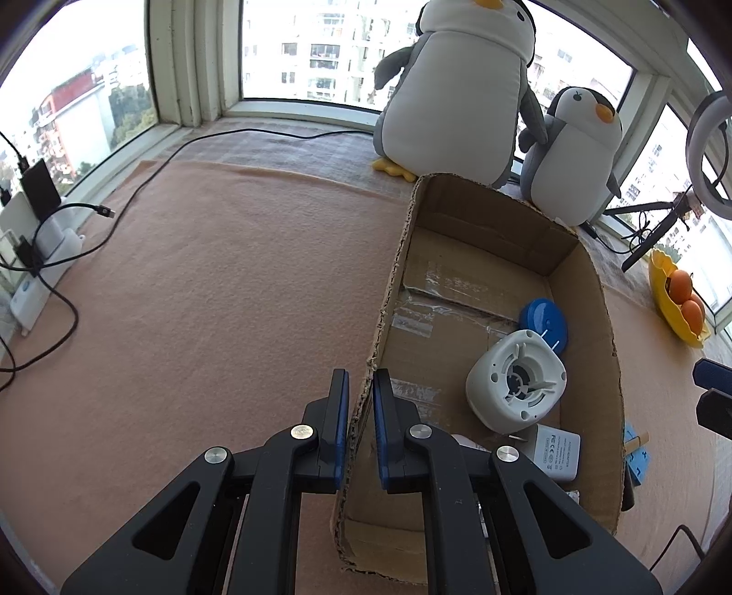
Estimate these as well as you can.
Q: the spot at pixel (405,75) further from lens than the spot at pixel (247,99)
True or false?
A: false
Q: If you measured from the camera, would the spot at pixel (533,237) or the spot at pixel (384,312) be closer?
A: the spot at pixel (384,312)
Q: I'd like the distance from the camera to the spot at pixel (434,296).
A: about 0.209 metres
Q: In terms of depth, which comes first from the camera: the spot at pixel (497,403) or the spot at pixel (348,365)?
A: the spot at pixel (497,403)
